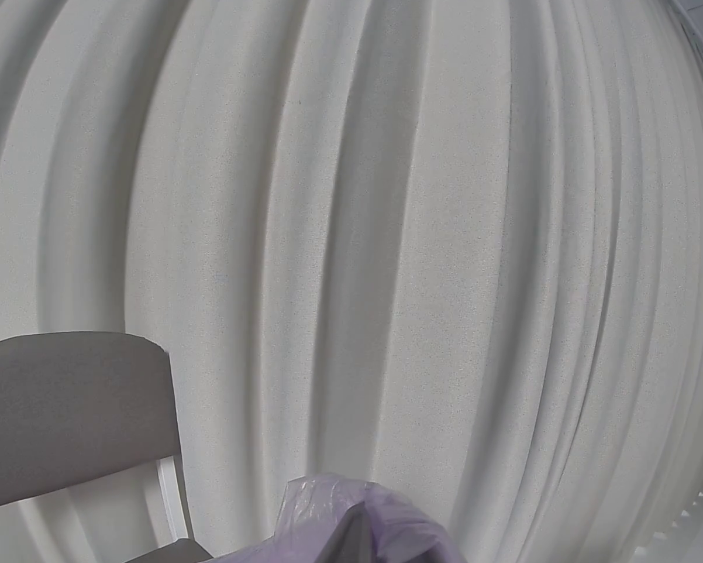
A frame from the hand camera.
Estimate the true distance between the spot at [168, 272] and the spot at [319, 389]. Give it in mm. 271 millimeters.
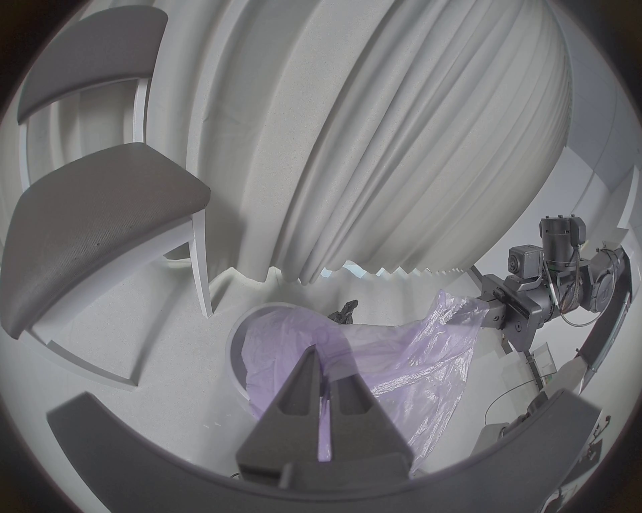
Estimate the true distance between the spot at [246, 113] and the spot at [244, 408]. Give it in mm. 726 millimeters.
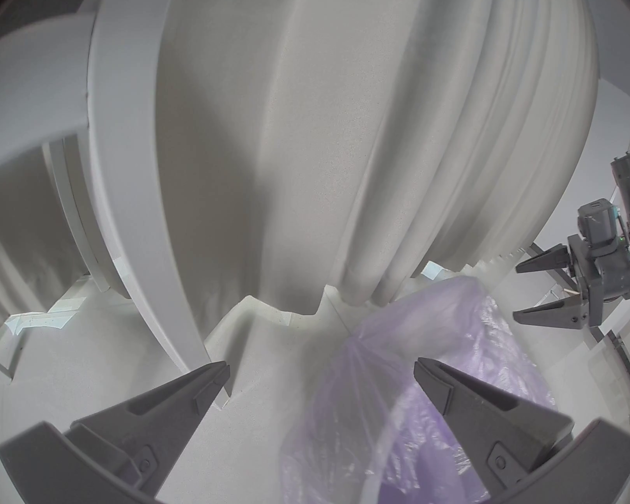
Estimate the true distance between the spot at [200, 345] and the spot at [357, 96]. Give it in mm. 288 millimeters.
